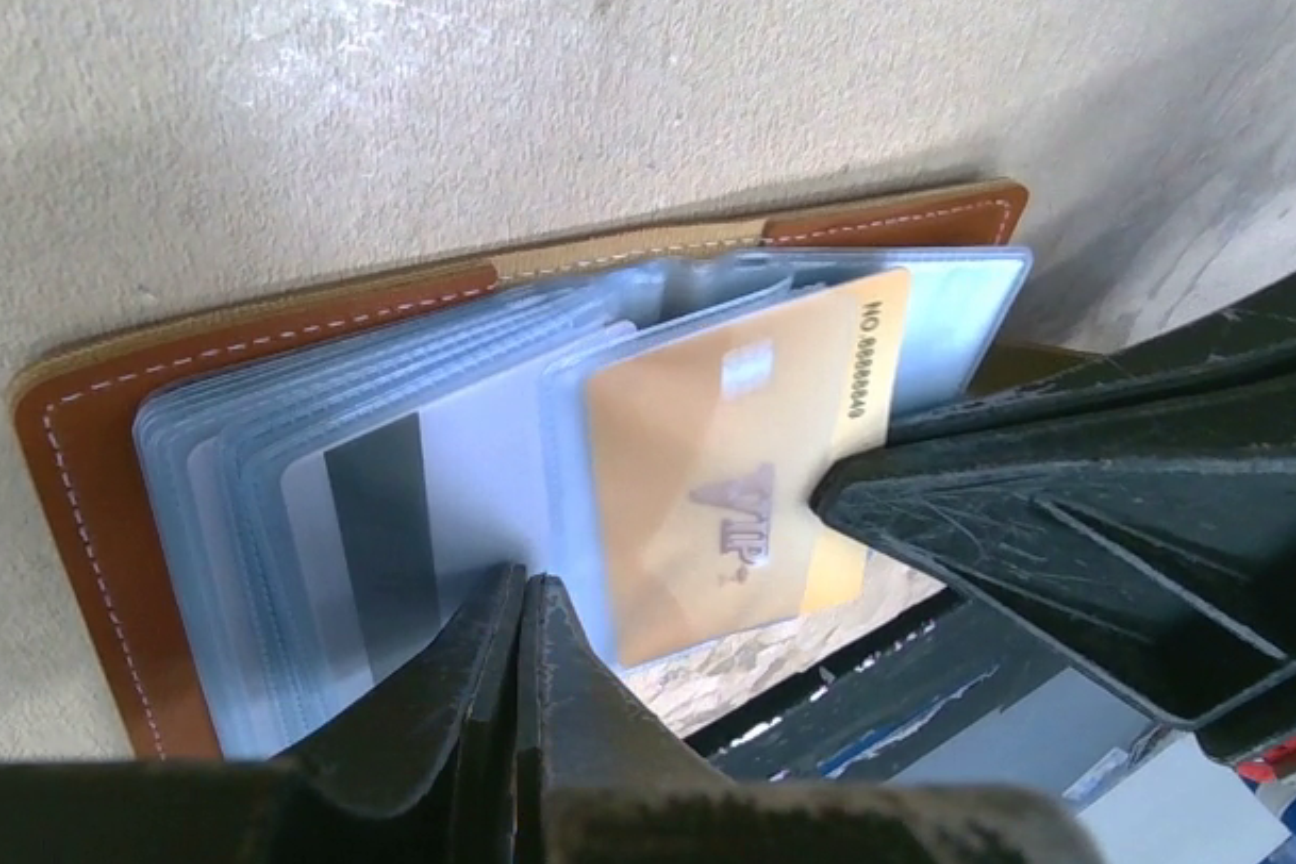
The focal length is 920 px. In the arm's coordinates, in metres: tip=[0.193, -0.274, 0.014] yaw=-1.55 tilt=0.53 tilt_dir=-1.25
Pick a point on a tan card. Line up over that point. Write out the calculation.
Tan card: pixel (728, 413)
Where the gripper would land: (491, 542)
Offset right in the image ≈ 0.036 m
Offset up in the image ≈ 0.023 m
Image right, in the arm's axes = (cos(yaw), sin(yaw)) = (cos(-1.55), sin(-1.55)) = (0.021, -1.000)
Image up, in the arm's axes = (-sin(yaw), cos(yaw)) = (1.000, 0.021)
Move = offset right · image right + offset up · image up = 0.036 · (0.021, -1.000) + 0.023 · (1.000, 0.021) = (0.024, -0.036) m
Target = tip + move = (0.193, -0.274) + (0.024, -0.036) = (0.217, -0.310) m
Length of the move = √(0.024² + (-0.036)²) = 0.043 m
Lined up already (within 0.02 m)? 0.043 ≥ 0.02, so no
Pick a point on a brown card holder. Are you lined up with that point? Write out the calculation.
Brown card holder: pixel (84, 388)
Where the gripper would land: (491, 542)
Offset right in the image ≈ -0.049 m
Offset up in the image ≈ 0.055 m
Image right, in the arm's axes = (cos(yaw), sin(yaw)) = (cos(-1.55), sin(-1.55)) = (0.021, -1.000)
Image up, in the arm's axes = (-sin(yaw), cos(yaw)) = (1.000, 0.021)
Move = offset right · image right + offset up · image up = -0.049 · (0.021, -1.000) + 0.055 · (1.000, 0.021) = (0.054, 0.050) m
Target = tip + move = (0.193, -0.274) + (0.054, 0.050) = (0.247, -0.224) m
Length of the move = √(0.054² + 0.050²) = 0.074 m
Lined up (within 0.02 m)? 0.074 ≥ 0.02, so no
